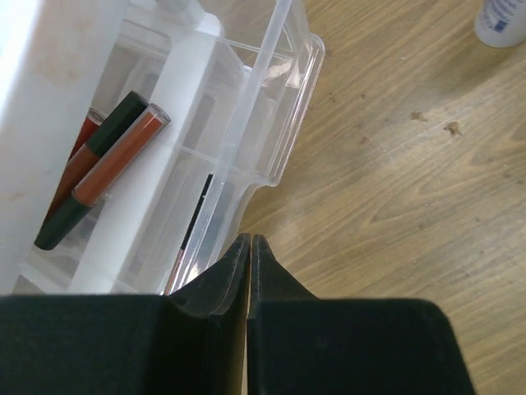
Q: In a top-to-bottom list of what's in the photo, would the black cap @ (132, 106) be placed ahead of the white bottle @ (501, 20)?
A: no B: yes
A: A: no
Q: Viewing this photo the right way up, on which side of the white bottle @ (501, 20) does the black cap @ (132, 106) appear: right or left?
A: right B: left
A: B: left
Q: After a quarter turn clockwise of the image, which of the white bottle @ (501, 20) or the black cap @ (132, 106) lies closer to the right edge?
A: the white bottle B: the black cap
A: A: the white bottle
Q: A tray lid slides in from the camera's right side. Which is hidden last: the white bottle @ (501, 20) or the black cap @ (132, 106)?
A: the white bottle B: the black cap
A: B: the black cap
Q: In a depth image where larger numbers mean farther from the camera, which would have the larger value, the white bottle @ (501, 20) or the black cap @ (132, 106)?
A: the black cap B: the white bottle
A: B: the white bottle
